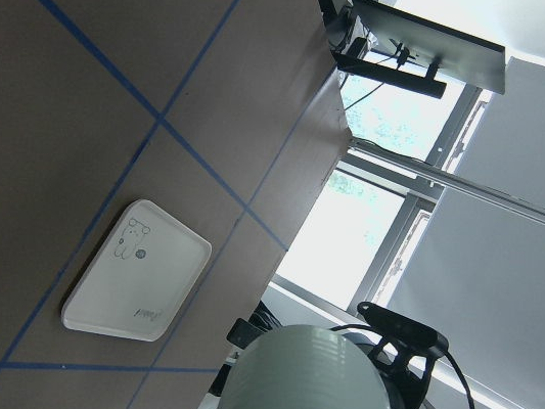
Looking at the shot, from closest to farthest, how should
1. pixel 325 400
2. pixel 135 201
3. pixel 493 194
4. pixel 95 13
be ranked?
pixel 325 400 < pixel 95 13 < pixel 135 201 < pixel 493 194

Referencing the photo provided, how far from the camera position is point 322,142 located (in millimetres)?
1253

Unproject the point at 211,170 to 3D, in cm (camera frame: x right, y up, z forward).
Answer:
(-11.0, 6.1, 85.1)

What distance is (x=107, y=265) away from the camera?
2.333 feet

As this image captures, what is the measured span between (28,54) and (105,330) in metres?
0.47

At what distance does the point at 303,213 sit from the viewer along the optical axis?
1.36 meters

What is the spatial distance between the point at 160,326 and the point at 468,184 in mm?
910

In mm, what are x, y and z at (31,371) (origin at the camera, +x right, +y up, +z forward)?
(-348, -241, 670)

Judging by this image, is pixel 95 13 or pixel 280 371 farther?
pixel 95 13

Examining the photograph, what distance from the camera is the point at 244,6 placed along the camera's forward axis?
73.5cm

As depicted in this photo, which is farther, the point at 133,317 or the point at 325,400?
the point at 133,317

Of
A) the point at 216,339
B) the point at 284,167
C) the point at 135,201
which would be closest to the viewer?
the point at 135,201

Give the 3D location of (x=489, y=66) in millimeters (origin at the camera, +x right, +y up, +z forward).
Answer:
(488, 309, 1087)

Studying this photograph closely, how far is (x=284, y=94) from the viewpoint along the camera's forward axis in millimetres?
962

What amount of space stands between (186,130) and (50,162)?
23.9 cm

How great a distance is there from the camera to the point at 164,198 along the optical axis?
0.77m

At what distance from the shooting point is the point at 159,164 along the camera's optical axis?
28.32 inches

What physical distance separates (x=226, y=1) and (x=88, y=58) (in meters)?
0.25

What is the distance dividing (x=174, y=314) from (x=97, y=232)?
0.35m

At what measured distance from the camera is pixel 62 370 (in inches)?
28.74

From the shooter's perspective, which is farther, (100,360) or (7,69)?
(100,360)

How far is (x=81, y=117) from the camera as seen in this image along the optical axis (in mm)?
562

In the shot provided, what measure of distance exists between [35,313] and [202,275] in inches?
16.10
